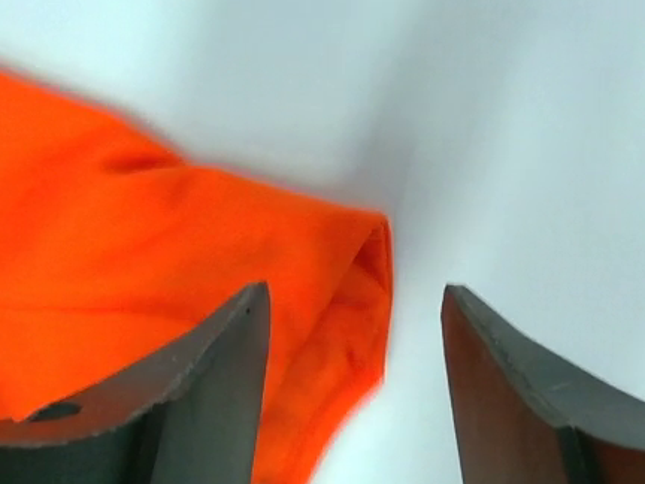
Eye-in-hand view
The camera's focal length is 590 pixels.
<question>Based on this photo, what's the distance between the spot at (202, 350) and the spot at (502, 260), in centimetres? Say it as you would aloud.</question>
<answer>fourteen centimetres</answer>
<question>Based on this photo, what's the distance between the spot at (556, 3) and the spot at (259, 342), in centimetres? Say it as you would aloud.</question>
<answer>seventeen centimetres</answer>
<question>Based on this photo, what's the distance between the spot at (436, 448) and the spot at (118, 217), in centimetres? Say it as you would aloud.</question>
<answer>fourteen centimetres</answer>
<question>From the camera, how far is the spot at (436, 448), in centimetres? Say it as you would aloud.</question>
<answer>twenty-one centimetres</answer>
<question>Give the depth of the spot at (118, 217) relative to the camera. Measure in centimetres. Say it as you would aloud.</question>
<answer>twenty-one centimetres</answer>
